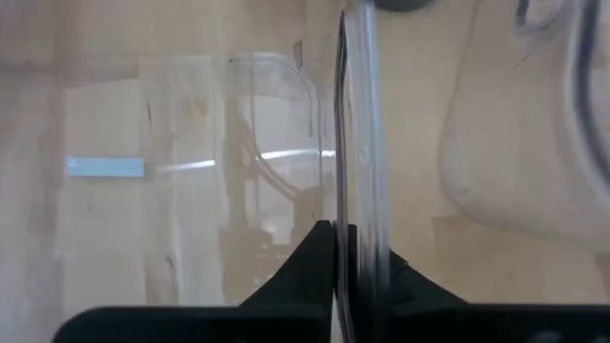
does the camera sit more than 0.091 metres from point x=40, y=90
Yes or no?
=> yes
